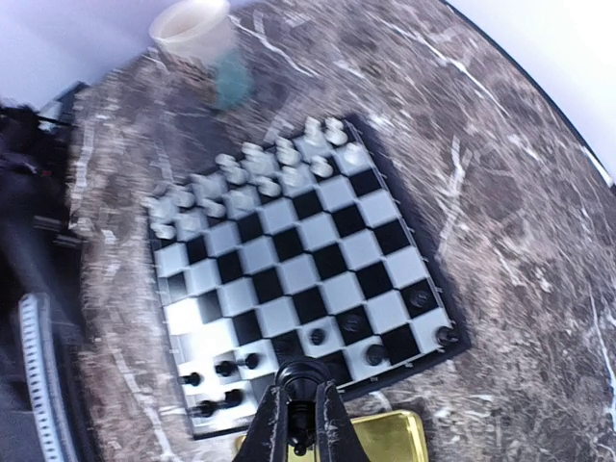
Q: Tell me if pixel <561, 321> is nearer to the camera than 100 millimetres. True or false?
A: false
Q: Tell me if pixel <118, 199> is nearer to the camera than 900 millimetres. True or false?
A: true
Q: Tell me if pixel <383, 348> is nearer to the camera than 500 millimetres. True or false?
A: true
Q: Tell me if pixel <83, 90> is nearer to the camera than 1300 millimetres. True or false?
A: true
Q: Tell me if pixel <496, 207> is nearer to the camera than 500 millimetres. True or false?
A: true
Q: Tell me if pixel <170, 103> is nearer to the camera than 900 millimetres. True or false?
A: true
